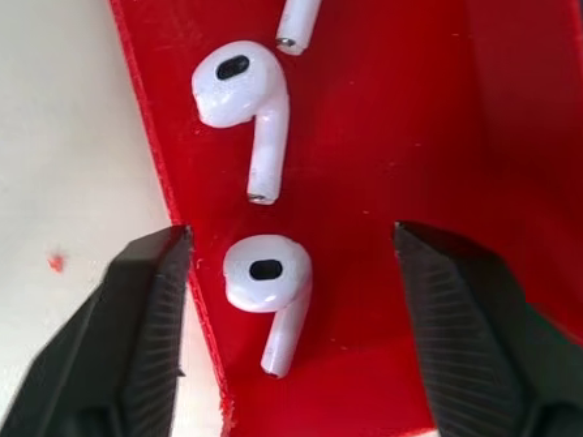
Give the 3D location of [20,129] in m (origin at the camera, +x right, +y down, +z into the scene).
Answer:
(-0.076, -0.025, 0.138)

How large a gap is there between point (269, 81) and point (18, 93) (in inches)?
2.86

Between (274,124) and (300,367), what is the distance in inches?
2.60

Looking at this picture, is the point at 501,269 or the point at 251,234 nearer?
the point at 501,269

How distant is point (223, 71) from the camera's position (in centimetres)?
11.9

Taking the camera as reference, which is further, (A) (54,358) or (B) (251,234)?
(B) (251,234)

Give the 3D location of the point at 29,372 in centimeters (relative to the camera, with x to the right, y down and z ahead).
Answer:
(-3.5, 2.1, 6.8)

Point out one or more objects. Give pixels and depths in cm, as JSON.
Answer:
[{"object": "red tray", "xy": [485, 121], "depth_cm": 14.2}]

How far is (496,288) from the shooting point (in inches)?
2.86

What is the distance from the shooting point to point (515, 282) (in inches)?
2.93

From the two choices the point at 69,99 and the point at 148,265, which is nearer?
the point at 148,265

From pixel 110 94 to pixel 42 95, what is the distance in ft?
0.062

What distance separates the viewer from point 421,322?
0.093 meters

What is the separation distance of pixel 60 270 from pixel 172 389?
0.079 metres

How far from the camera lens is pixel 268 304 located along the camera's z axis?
12.5 centimetres

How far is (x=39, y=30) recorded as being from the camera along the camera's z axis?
0.135 metres

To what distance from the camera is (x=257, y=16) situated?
0.436ft

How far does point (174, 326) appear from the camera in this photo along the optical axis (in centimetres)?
8.2
